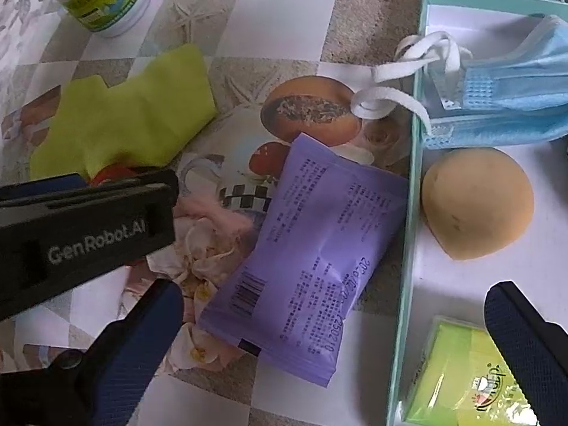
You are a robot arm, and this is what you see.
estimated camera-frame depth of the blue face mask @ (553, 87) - 0.116 m
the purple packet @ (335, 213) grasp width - 0.050 m
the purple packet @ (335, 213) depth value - 0.154 m
